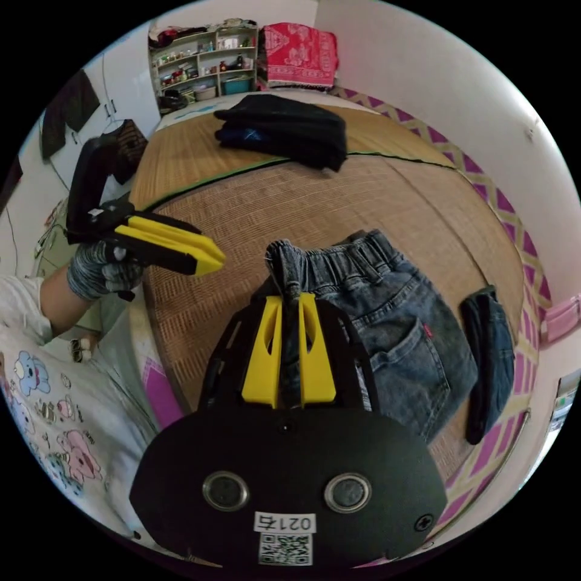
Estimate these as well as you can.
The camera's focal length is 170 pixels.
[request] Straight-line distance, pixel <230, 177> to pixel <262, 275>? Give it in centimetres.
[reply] 20.5 cm
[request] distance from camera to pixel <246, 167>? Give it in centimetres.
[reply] 26.0 cm
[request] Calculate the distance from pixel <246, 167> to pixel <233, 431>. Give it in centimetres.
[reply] 36.2 cm
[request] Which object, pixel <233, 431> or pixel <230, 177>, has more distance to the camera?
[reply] pixel <230, 177>
